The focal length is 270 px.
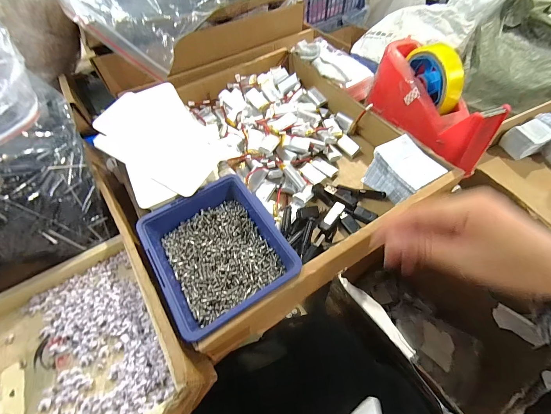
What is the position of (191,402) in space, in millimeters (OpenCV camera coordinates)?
(-70, 164, 225)

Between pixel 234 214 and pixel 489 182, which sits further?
pixel 489 182

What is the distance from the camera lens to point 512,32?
947 mm

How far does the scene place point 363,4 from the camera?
1437 millimetres

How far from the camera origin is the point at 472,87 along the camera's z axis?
1002 millimetres

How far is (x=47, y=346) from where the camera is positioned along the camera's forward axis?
0.888 feet

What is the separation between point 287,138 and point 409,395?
0.53 metres

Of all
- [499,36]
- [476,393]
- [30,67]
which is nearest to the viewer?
[30,67]

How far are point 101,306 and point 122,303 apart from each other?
2.4cm

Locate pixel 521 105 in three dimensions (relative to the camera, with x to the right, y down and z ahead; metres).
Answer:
(0.860, -0.355, 0.941)

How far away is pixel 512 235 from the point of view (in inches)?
7.14

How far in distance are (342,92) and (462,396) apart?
77.3 cm

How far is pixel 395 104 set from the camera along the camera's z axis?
0.40 metres

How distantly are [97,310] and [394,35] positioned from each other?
124.9 cm

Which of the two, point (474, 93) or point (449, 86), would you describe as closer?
point (449, 86)

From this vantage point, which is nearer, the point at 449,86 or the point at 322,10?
the point at 449,86

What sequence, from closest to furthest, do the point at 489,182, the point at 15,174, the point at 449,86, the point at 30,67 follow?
1. the point at 15,174
2. the point at 449,86
3. the point at 30,67
4. the point at 489,182

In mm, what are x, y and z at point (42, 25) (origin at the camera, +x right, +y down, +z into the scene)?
(-362, -281, 418)

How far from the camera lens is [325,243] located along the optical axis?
32.2 cm

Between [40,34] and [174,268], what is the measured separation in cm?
45.0

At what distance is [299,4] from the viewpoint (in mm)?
499

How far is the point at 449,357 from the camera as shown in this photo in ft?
2.31

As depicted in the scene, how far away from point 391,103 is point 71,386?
507mm
